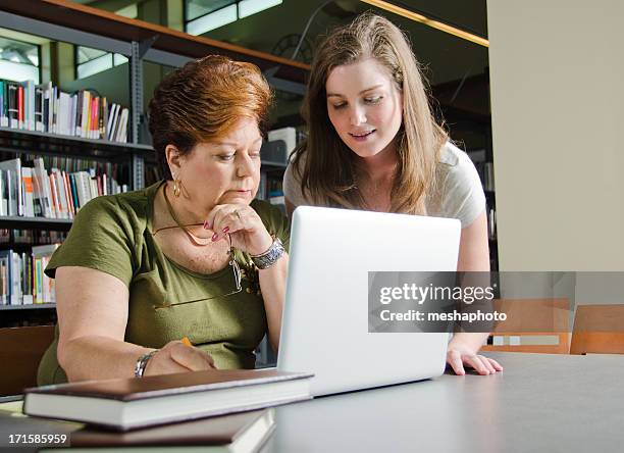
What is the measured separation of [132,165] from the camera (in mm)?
4246

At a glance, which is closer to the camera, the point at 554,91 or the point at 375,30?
the point at 375,30

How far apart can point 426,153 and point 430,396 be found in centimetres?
70

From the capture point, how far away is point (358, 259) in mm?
939

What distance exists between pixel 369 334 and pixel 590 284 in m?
1.80

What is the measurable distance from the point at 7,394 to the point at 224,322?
485 millimetres

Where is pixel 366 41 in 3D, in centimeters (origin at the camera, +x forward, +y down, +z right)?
(152, -40, 12)

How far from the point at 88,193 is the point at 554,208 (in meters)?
2.67

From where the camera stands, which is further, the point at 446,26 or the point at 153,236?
the point at 446,26

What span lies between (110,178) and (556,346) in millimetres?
3004

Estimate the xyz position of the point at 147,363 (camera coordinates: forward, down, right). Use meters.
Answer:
(0.92, 0.18, -0.22)

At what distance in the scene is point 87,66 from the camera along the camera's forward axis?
24.7 feet

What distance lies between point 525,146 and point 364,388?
6.25ft

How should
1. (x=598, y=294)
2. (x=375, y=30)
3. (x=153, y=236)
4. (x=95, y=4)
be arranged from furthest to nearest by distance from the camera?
1. (x=95, y=4)
2. (x=598, y=294)
3. (x=375, y=30)
4. (x=153, y=236)

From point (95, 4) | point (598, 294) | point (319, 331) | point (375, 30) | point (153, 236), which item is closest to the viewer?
point (319, 331)

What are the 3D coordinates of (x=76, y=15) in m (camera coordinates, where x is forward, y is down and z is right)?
(3.87, -1.17, -1.30)

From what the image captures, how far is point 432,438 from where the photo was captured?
27.9 inches

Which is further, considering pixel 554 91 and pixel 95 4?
pixel 95 4

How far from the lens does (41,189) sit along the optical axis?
12.8 feet

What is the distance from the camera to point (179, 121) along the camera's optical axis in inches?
50.3

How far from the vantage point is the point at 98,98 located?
417 centimetres

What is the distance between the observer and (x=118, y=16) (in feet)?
12.9

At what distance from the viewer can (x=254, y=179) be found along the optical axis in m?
1.29
